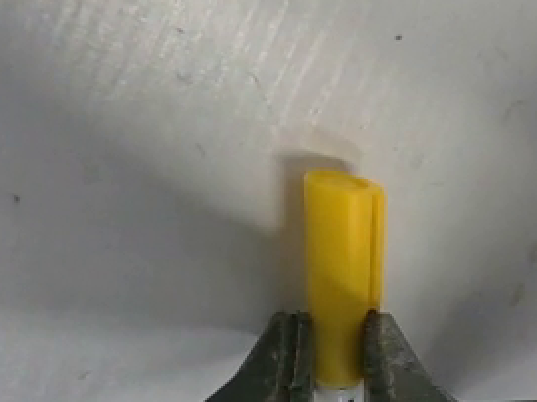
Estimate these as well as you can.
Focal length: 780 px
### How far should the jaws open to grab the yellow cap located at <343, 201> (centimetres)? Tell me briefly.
About 1.3cm across.

